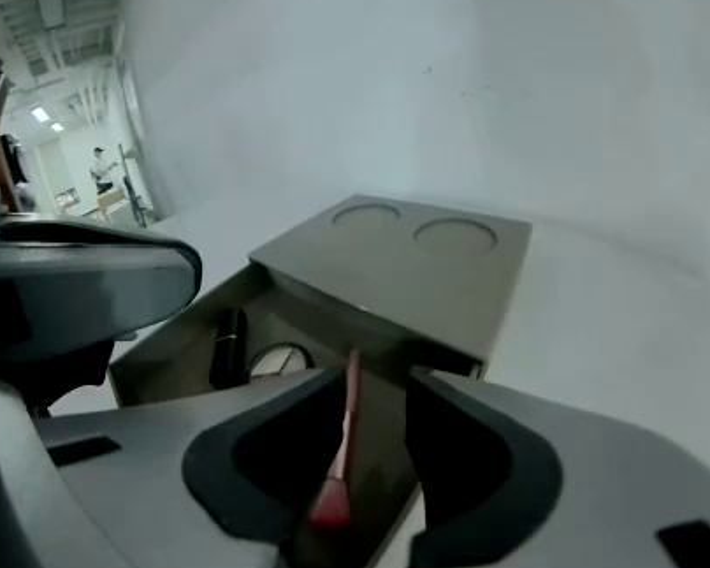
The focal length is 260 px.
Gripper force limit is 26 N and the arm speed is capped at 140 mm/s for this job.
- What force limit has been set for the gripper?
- 26 N
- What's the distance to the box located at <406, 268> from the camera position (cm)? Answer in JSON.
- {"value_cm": 21.4}
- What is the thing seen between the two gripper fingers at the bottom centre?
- A pink makeup brush
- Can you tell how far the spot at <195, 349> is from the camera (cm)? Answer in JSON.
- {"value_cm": 23.5}
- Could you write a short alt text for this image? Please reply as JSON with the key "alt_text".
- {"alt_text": "Robot gripper above an open gray drawer containing a pink brush and other small items"}
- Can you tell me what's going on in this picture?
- A gripper with black-tipped fingers is positioned over an open drawer of a gray box, which holds a pink brush, a black tube-like item and a round item, on a white surface.
